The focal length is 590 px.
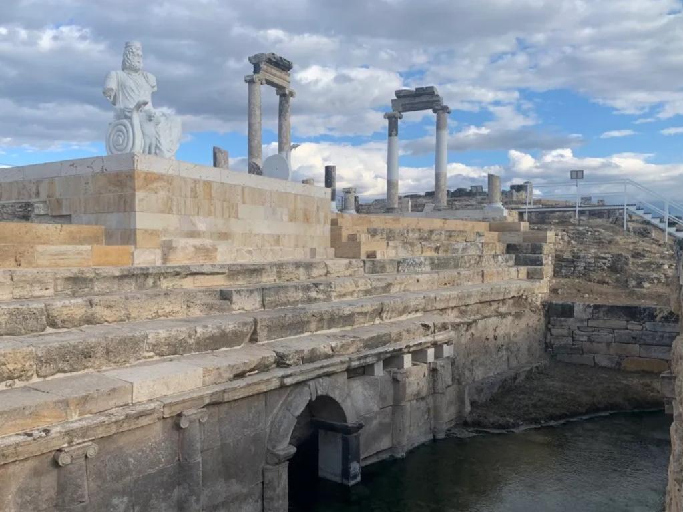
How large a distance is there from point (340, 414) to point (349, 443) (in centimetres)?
37

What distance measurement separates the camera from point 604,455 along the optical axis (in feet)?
27.5

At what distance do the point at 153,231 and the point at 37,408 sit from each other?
3864mm

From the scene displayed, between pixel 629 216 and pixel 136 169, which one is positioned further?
pixel 629 216

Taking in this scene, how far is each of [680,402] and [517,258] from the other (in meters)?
11.0

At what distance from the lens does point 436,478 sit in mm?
7320

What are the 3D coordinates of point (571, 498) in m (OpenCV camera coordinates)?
(2.70, 2.84, 6.95)

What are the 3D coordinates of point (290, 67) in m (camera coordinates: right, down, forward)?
(-2.21, -8.12, 25.45)

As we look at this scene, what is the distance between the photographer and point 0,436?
12.0ft

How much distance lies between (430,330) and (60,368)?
202 inches

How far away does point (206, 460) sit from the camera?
505 cm

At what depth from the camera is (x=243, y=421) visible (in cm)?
536

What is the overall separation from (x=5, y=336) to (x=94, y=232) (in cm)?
271

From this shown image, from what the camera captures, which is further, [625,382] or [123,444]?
[625,382]

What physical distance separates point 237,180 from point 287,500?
15.9 feet

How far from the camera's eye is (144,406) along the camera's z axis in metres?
4.44

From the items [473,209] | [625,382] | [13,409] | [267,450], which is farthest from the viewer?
[473,209]

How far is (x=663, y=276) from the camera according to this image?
15.3 metres

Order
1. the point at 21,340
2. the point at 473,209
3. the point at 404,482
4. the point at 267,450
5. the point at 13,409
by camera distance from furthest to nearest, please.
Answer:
the point at 473,209
the point at 404,482
the point at 267,450
the point at 21,340
the point at 13,409

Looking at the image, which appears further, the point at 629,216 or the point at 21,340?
the point at 629,216

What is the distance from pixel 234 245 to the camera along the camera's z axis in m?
8.77

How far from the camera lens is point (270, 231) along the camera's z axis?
9.50 m

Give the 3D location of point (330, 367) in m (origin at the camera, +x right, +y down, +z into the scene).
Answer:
(-0.12, 1.18, 6.28)
